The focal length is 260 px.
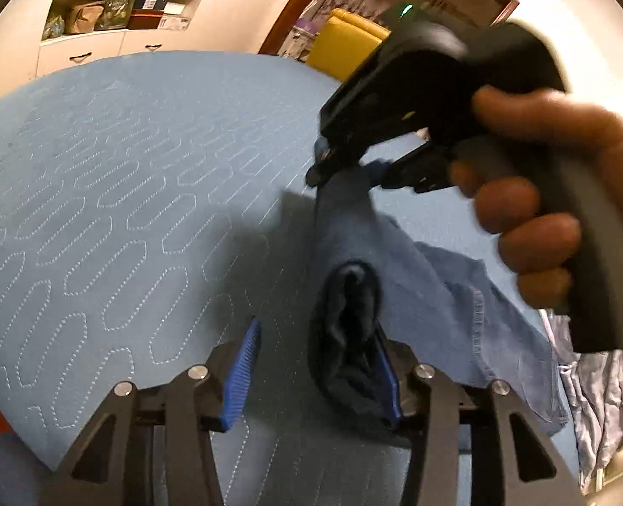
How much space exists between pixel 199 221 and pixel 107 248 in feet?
0.249

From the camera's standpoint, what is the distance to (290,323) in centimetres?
17.9

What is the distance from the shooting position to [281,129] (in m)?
0.392

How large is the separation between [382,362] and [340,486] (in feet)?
0.349

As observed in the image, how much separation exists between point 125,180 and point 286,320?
6.87 inches

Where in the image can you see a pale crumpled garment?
(588, 402)

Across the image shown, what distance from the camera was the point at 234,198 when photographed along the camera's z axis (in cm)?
23.3

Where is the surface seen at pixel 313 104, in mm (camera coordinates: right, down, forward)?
(5, -378, 608)

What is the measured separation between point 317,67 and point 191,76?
1270 mm

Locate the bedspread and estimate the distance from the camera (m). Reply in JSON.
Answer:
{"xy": [120, 188], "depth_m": 0.170}

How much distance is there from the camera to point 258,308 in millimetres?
174

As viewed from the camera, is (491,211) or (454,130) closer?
(491,211)

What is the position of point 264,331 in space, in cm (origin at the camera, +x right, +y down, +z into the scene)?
(-3.0, 5.1, 16.6)

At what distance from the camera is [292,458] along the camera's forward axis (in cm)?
11.7

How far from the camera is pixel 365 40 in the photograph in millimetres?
1123

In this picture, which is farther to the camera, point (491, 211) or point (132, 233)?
point (132, 233)

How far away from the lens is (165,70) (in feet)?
1.187

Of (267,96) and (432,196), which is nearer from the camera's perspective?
(267,96)

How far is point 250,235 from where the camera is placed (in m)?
0.214

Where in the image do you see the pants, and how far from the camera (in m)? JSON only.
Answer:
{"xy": [442, 291], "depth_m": 0.281}

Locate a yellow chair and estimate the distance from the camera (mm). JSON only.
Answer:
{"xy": [347, 38], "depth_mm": 1147}
